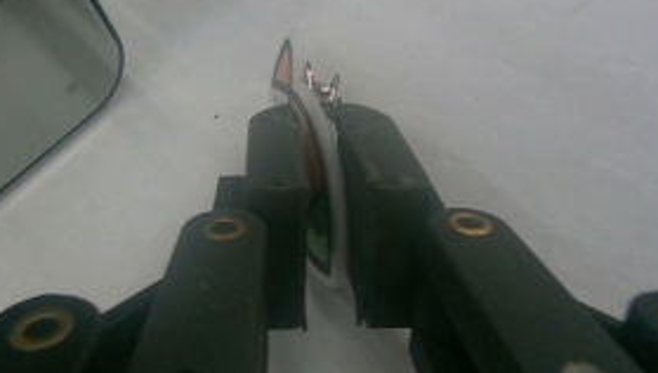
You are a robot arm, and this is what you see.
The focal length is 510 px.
- further back: pixel x=281, y=22 or pixel x=359, y=326: pixel x=281, y=22
- pixel x=133, y=234 depth estimate (cm): 11.1
- straight-line distance pixel x=593, y=135 to pixel x=159, y=213 (cm): 9.6
- depth at pixel x=159, y=213 (cm): 11.3
